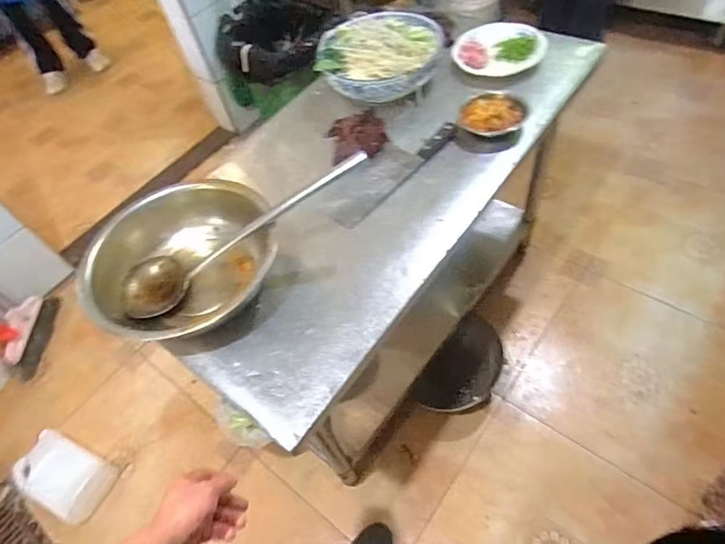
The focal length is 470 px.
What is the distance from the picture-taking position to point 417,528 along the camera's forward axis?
1.36 m

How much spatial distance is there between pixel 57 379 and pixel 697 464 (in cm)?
214.5

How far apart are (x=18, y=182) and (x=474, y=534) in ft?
7.93

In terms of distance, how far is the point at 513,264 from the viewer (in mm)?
1781

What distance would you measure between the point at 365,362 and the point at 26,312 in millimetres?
1562

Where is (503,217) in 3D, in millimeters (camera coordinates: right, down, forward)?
(494, -193, 1649)

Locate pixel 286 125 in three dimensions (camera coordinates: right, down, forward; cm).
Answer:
(-19.7, -38.3, 122.3)

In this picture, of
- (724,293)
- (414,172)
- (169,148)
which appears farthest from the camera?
(169,148)

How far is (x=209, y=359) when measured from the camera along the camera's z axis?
0.81m

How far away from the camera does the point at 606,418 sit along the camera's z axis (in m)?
1.48

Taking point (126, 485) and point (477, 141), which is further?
point (126, 485)

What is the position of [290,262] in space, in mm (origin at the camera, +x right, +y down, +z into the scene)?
(-141, -19, 917)

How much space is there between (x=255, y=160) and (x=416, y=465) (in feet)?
3.33

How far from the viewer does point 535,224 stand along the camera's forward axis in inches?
69.89

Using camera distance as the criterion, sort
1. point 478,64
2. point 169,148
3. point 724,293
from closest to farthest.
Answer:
point 478,64
point 724,293
point 169,148

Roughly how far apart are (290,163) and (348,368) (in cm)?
52.6

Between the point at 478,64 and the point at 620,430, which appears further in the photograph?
the point at 620,430

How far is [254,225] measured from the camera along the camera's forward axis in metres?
0.82

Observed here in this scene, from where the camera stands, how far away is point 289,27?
222.7 cm

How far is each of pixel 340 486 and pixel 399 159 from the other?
96.2cm

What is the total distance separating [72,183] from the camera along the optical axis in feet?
7.61

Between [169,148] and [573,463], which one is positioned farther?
[169,148]

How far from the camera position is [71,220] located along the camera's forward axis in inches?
87.01
